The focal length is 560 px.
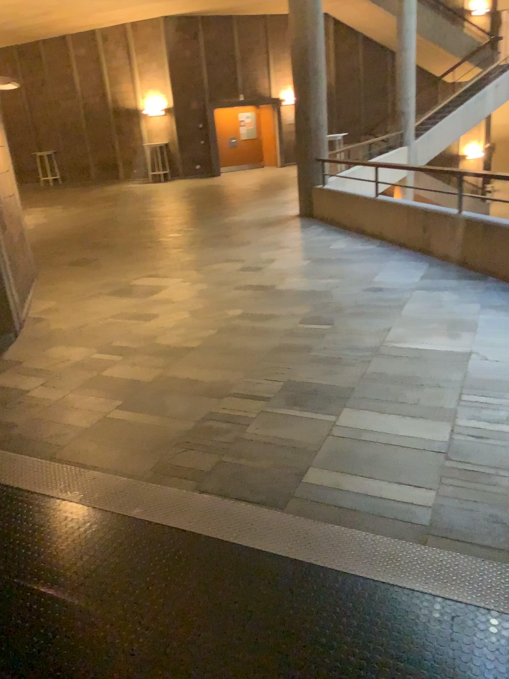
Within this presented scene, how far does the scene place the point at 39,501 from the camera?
2621mm

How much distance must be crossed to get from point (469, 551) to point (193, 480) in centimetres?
126

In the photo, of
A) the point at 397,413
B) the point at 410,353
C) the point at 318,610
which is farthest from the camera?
the point at 410,353

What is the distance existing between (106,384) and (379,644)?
259 centimetres

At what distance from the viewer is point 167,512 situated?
8.17ft

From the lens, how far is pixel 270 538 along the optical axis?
2.28 meters

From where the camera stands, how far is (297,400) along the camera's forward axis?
3408mm

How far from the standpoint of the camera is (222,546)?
2250 mm

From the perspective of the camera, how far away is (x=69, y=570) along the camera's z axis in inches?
84.6

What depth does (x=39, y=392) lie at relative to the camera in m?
3.84

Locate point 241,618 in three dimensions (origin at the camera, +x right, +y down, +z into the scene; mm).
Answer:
(-41, 965, 1897)

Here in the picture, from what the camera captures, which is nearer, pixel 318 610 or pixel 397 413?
pixel 318 610

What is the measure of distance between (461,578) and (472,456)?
2.68 feet

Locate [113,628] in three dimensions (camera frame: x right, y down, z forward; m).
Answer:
(-0.47, 0.99, 1.88)

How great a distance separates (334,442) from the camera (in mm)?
2941

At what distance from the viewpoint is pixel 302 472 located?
8.94 ft

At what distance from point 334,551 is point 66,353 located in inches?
118

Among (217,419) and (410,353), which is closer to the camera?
(217,419)

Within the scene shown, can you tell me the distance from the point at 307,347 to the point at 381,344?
1.77 ft

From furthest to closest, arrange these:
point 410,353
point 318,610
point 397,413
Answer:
point 410,353
point 397,413
point 318,610

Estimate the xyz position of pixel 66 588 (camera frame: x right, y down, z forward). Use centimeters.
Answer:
(-69, 94, 206)

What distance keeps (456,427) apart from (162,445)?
5.16 ft
